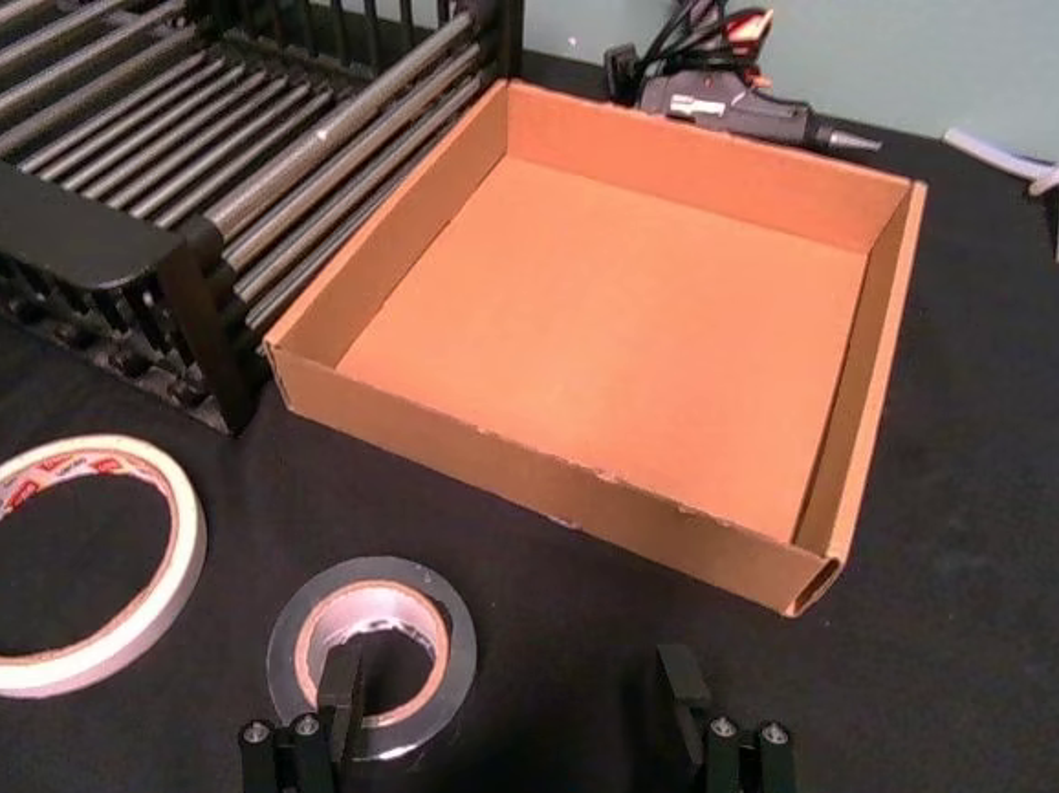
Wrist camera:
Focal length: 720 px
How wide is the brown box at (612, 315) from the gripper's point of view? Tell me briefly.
In reality, the brown box at (612, 315) is 20.1 centimeters wide.
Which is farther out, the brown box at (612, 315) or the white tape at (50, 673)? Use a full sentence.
For the brown box at (612, 315) versus the white tape at (50, 673), the deeper object is the brown box.
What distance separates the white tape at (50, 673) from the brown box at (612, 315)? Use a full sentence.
A string stretched from the white tape at (50, 673) to the brown box at (612, 315) would measure 24.5 centimeters.
